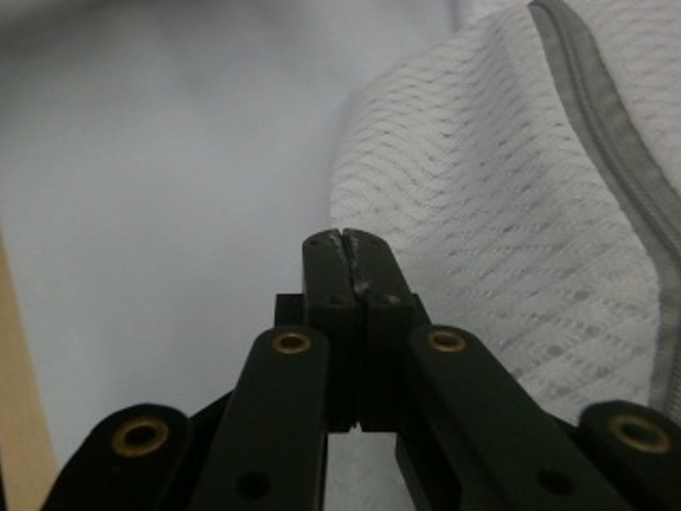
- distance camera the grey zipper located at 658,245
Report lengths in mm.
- 115 millimeters
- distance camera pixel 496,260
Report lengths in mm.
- 131 millimeters
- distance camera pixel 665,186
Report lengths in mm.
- 153 millimeters
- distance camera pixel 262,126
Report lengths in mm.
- 200 millimeters
